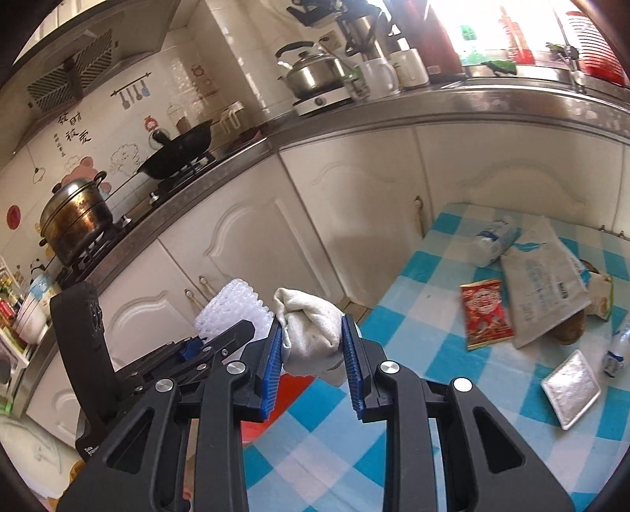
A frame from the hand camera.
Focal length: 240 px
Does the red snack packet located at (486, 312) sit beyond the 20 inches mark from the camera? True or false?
False.
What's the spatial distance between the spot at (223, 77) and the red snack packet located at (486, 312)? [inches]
48.5 inches.
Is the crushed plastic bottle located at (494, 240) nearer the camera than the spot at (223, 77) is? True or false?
True.
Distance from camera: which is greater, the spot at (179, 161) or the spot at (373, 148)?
The spot at (179, 161).
